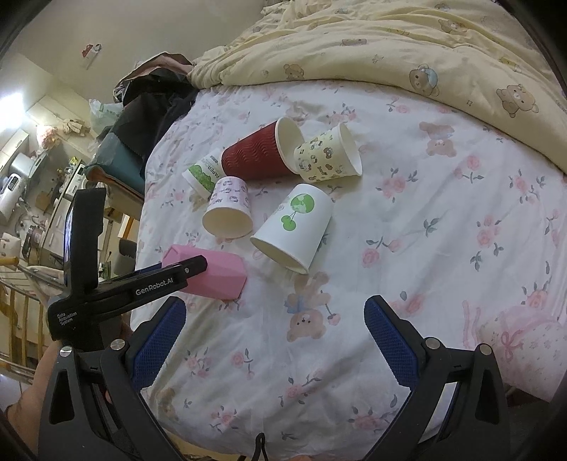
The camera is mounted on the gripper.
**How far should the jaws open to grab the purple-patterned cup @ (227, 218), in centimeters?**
5.8 cm

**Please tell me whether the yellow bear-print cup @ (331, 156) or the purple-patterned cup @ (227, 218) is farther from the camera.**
The purple-patterned cup

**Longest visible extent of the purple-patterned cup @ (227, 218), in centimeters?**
9.0 cm

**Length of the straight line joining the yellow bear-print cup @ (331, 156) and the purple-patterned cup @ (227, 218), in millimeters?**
157 mm

